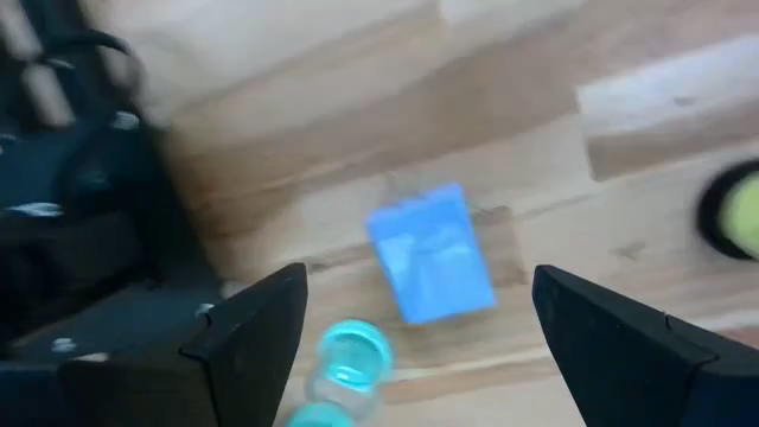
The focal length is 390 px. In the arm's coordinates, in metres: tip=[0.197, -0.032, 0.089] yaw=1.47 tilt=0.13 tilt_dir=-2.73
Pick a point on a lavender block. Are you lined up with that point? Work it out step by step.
Lavender block: pixel (431, 252)
Spot straight below the gripper: (415, 225)
Error right in the picture ≈ 0.007 m
Error up in the picture ≈ -0.012 m
Picture right, in the arm's axes = (cos(yaw), sin(yaw)) = (cos(1.47), sin(1.47)) = (0.101, 0.995)
Picture up, in the arm's axes = (-sin(yaw), cos(yaw)) = (-0.995, 0.101)
Move = error right × picture right + error up × picture up = 0.007 × (0.101, 0.995) + (-0.012) × (-0.995, 0.101) = (0.013, 0.006) m
Target = tip + move = (0.197, -0.032) + (0.013, 0.006) = (0.210, -0.026) m
Length of the move = √(0.013² + 0.006²) = 0.014 m
Lined up (within 0.02 m)? 0.014 < 0.02, so yes
